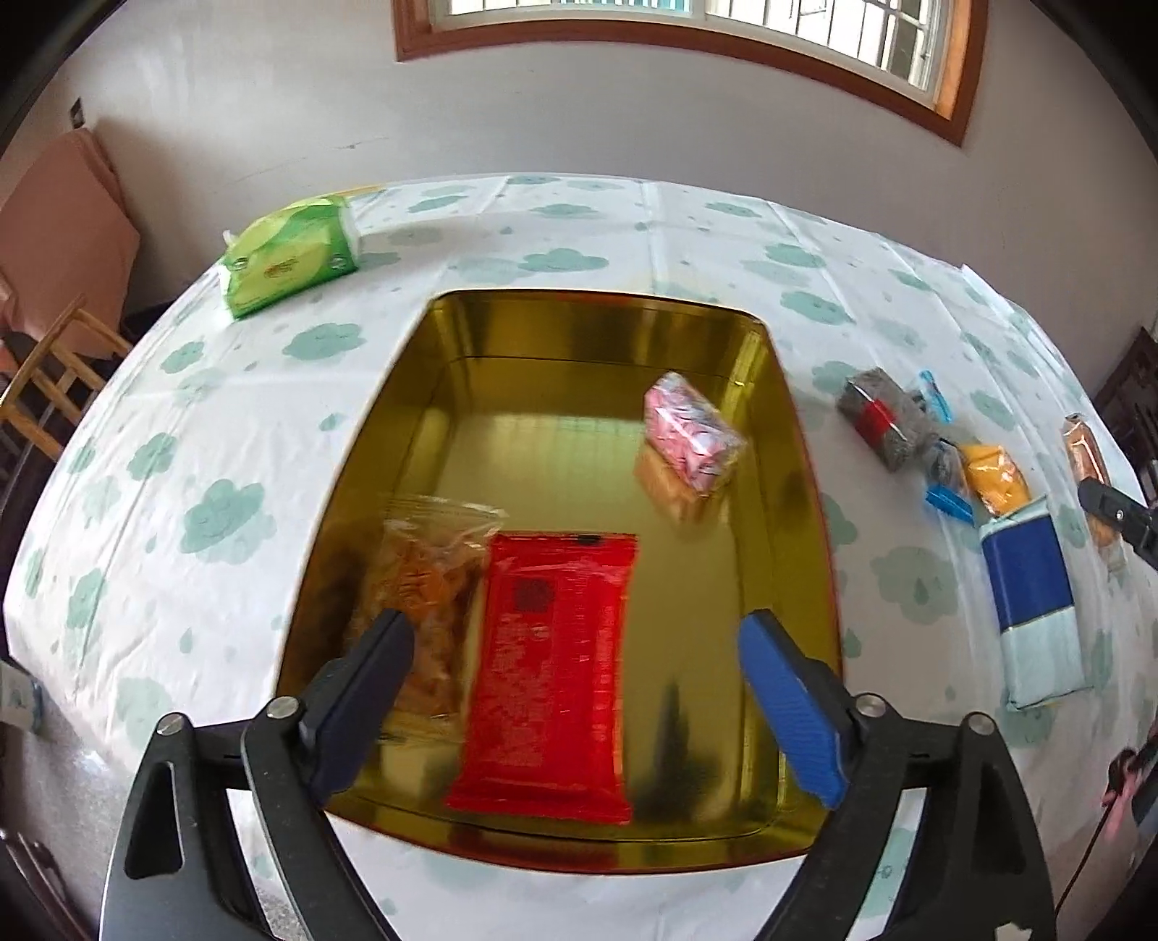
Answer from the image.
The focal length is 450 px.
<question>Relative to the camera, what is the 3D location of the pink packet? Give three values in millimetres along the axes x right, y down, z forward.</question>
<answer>(47, -28, 187)</answer>
